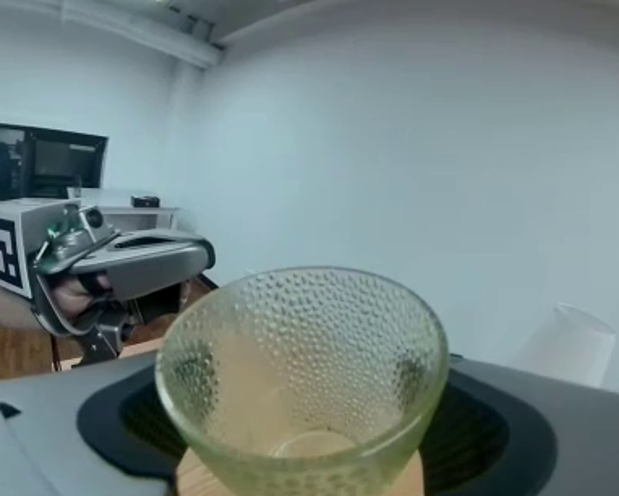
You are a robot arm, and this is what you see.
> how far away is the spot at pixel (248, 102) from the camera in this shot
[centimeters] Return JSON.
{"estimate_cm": 156.2}
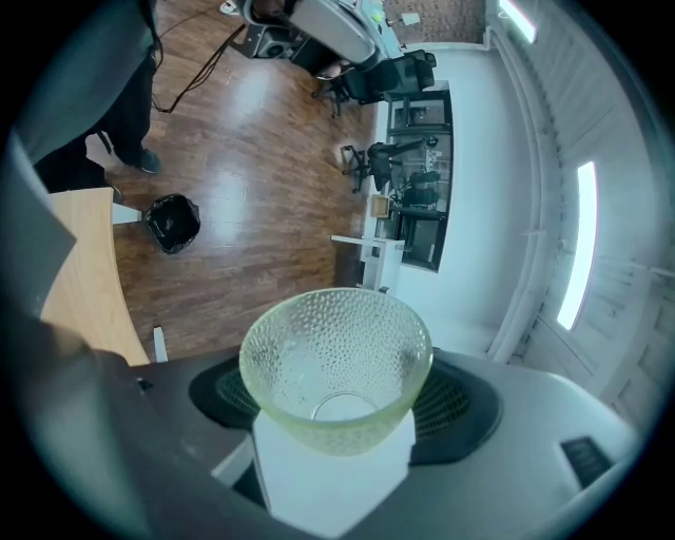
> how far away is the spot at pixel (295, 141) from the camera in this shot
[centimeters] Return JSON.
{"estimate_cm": 107.9}
